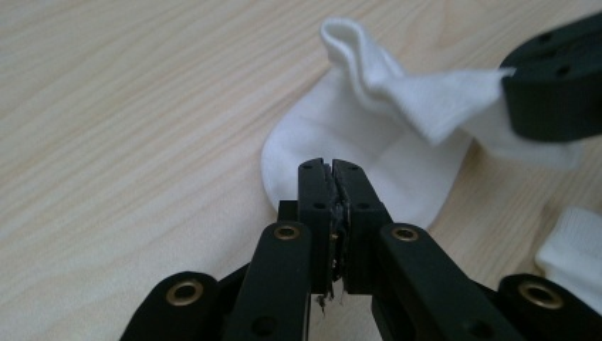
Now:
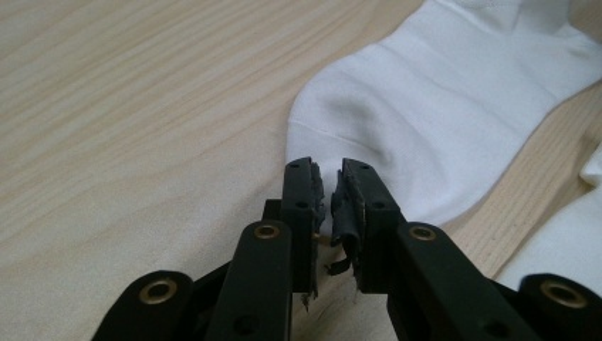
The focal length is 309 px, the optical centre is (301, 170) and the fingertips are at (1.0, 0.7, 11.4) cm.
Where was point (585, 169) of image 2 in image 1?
[540, 254]
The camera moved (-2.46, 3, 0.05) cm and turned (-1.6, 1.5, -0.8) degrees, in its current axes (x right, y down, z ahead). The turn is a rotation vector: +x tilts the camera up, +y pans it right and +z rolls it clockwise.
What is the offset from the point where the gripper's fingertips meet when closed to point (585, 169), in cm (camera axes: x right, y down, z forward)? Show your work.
Same point in image 1: (540, 254)
Lens distortion: small
With the camera's turn undone = (540, 254) rotated by (1.6, -1.5, 0.8) degrees = (525, 246)
Disparity in y = 246 - 169 = 77 px
Pixels from centre = 246 - 170 = 76 px
Depth = (focal length * move down - pixels from centre * move ahead) / disparity = (309 * 3 - 76 * 0.05) / 77 = (927 - 3.8) / 77 = 923.2 / 77 = 12.0 cm
Right of the camera ~ 11.2 cm
Down from the camera ~ 0.0 cm
Offset = (right, down, depth) - fingertips = (11.2, 0.0, 12.0) - (1.0, 0.7, 11.4) = (10.2, -0.7, 0.6) cm
Between the fingers? no
